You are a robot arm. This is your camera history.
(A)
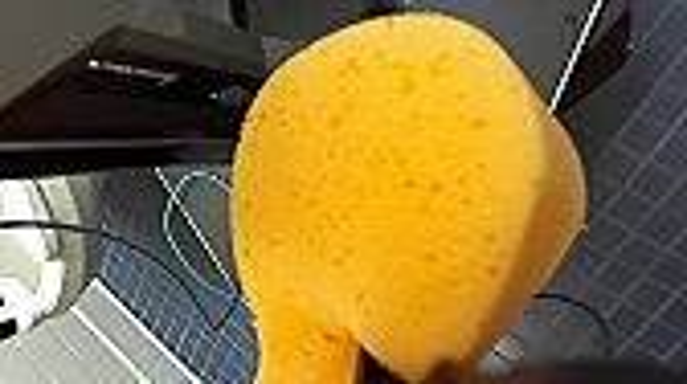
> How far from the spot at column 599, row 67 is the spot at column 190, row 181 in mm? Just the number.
522
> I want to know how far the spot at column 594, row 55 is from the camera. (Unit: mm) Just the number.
341
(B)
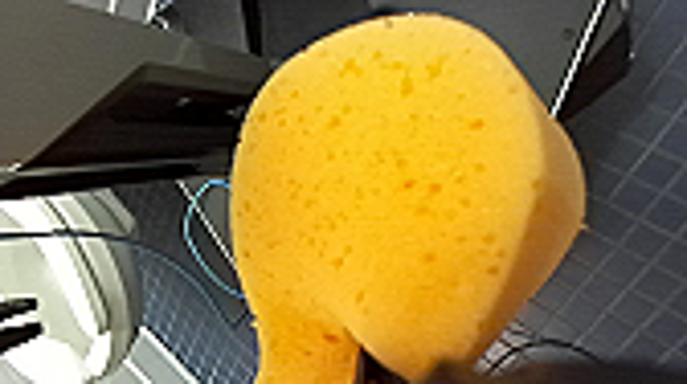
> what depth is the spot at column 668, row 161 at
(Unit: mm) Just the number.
552
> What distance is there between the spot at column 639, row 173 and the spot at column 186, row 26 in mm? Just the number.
775
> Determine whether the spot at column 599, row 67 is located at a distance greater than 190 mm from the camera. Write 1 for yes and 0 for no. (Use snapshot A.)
1
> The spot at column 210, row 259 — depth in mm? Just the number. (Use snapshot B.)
1016
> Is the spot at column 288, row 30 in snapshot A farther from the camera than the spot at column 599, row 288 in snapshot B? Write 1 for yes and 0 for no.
0
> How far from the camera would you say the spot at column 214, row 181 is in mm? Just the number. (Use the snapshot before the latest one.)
516
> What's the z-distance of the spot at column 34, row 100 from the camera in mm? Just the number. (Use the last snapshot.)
148
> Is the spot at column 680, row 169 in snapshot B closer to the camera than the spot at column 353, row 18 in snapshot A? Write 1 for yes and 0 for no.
0
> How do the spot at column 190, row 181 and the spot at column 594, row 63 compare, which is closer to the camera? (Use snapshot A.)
spot at column 594, row 63
